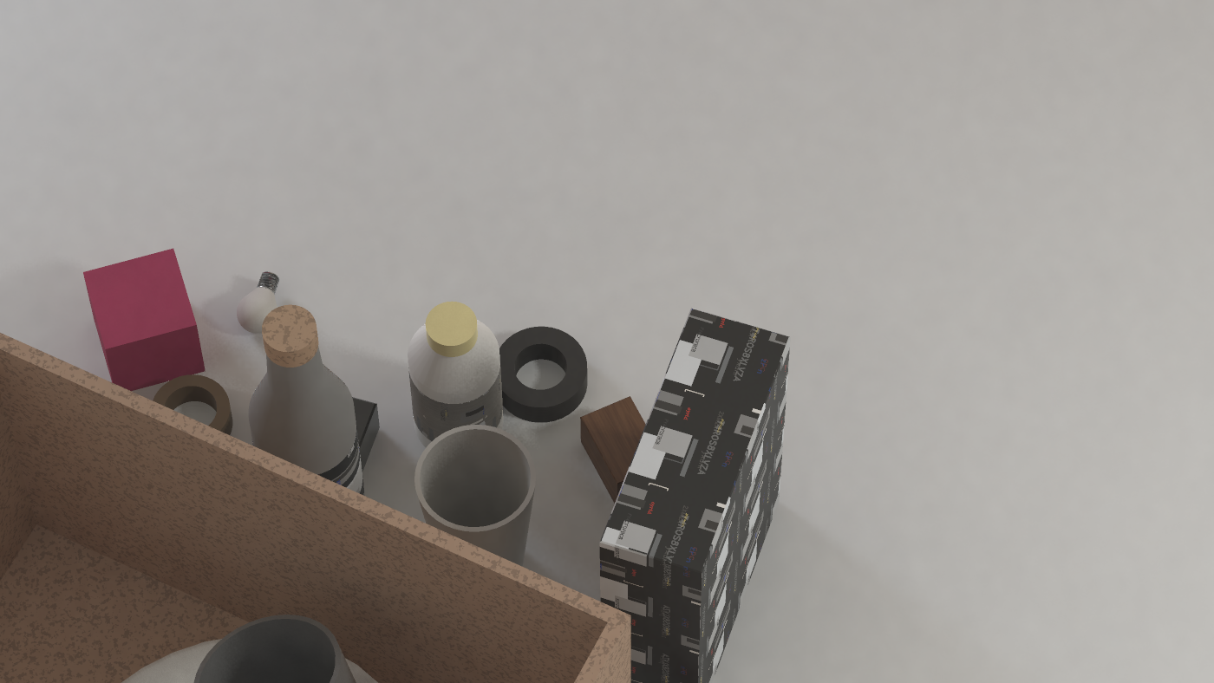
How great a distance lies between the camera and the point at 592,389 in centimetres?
242.4

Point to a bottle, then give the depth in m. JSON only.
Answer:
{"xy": [453, 373], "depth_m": 2.323}

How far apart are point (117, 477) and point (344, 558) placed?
151 mm

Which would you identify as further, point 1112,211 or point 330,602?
point 1112,211

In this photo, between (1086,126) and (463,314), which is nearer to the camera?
(463,314)

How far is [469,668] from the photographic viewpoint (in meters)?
2.242

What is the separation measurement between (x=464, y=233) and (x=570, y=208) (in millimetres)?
68

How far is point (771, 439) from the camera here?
7.428 ft

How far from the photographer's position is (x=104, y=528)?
233.0cm

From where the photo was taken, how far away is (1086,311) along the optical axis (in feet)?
8.037

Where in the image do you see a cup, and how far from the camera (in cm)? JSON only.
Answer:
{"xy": [479, 488], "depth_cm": 233.3}

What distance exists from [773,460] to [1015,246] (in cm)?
26.7

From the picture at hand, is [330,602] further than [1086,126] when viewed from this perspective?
No

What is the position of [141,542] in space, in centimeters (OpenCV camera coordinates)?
(-27.1, 11.7, 232.0)

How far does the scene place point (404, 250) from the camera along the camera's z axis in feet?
8.117

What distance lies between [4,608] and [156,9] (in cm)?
43.5

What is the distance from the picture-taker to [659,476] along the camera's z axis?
2170 mm

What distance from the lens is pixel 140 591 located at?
2.353 metres

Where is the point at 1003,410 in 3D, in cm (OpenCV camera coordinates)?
(24.0, 4.2, 241.5)
